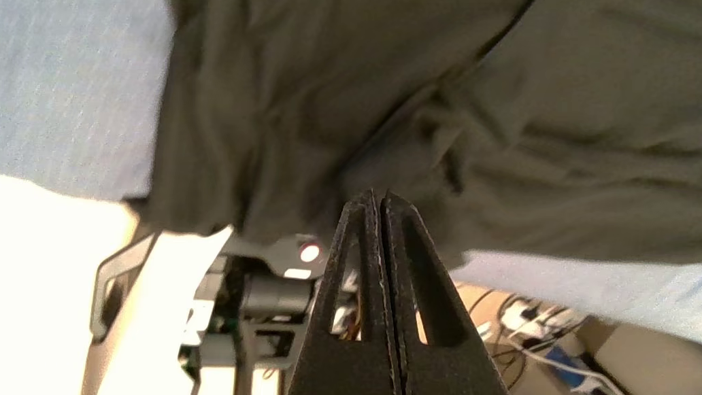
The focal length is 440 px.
What's the range from the camera to pixel 282,353?
A: 77 centimeters
B: 24 centimeters
C: 43 centimeters
=> A
Estimate, in the real 3D scene, the distance from pixel 638,126 to pixel 392,15.
A: 21 centimeters
B: 10 centimeters
=> A
Please tell me the depth of pixel 392,15 as seen from the camera.
A: 12 centimeters
B: 20 centimeters
=> B
Say how far pixel 45,88 is from pixel 566,320.
A: 155 centimeters
B: 105 centimeters
=> A
I wonder if pixel 149,392 is further away from the camera than pixel 566,320.
A: Yes
B: No
=> B
Is pixel 591,255 at a shallower depth than pixel 45,88?
A: Yes
B: No
=> B
